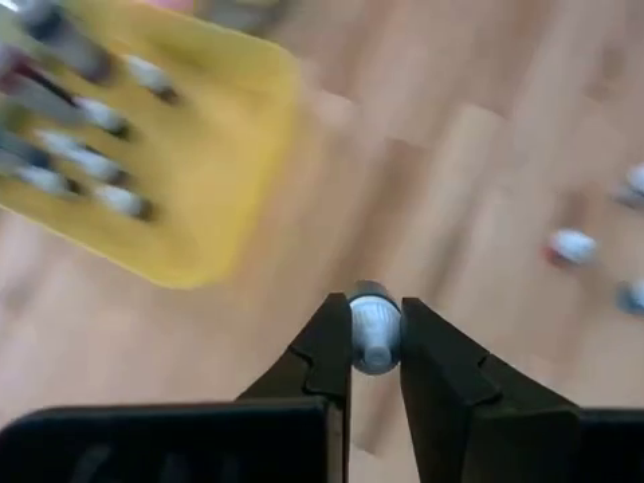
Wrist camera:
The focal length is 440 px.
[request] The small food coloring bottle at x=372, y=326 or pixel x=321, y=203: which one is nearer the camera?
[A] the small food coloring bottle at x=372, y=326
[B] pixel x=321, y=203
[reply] A
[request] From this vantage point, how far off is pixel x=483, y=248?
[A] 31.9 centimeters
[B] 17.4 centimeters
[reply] A
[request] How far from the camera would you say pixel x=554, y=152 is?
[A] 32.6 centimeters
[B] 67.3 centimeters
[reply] A
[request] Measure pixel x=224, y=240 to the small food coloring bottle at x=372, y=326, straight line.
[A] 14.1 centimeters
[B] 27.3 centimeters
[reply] B
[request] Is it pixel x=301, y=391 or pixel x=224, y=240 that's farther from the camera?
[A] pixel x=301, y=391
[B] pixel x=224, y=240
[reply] B
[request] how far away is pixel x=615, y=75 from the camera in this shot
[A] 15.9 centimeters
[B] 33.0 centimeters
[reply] B
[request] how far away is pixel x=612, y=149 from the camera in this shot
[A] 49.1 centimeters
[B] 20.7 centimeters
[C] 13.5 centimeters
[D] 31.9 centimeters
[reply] D
